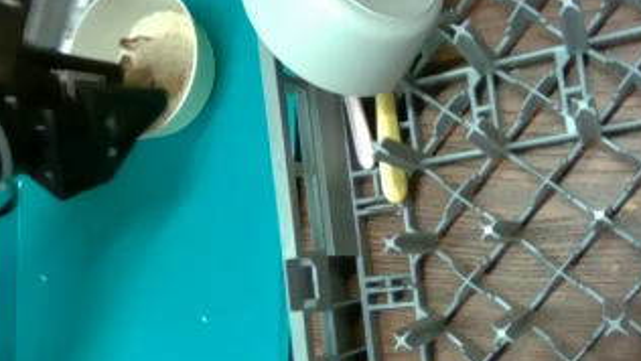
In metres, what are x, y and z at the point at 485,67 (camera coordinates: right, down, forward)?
(0.100, -0.067, 0.410)

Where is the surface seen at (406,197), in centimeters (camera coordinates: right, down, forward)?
(5.6, 1.2, 43.5)

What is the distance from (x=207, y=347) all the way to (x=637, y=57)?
35.2 centimetres

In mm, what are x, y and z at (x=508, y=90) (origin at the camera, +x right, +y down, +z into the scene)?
(116, -55, 418)

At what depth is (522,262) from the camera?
1.331 ft

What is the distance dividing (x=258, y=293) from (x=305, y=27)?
0.701 feet

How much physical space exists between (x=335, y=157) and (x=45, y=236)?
0.30 meters

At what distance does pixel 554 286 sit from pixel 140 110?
288 millimetres

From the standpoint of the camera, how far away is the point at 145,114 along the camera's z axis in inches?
17.66

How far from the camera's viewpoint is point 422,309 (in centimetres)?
42.0

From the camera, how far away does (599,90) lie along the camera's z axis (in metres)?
0.40

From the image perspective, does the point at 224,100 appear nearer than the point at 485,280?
No

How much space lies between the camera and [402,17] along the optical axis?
0.35 meters

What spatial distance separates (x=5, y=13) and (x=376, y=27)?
0.21 m

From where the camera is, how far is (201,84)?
50.0cm

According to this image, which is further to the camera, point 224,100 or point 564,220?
point 224,100

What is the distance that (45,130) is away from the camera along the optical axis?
388mm

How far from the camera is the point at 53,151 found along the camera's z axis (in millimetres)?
392

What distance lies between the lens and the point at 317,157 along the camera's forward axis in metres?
0.41

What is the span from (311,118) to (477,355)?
0.591 ft
